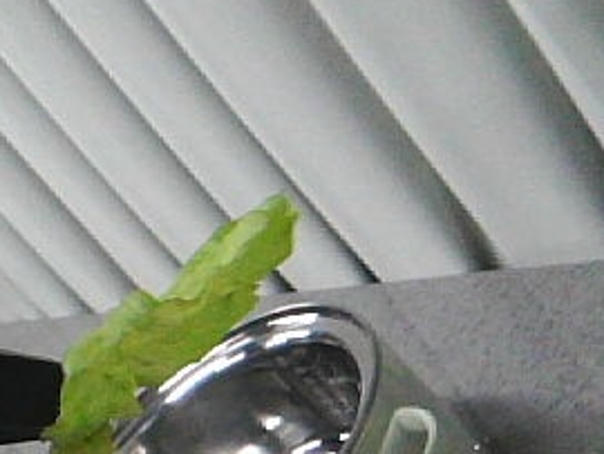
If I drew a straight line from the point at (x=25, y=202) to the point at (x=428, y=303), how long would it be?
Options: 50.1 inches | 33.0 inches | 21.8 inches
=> 21.8 inches
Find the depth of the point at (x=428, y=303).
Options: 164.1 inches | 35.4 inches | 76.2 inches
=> 35.4 inches
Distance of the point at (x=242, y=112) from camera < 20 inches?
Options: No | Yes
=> No
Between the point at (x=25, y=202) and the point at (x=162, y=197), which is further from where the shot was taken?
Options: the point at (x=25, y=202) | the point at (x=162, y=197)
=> the point at (x=25, y=202)
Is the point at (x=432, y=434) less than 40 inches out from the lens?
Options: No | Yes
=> Yes
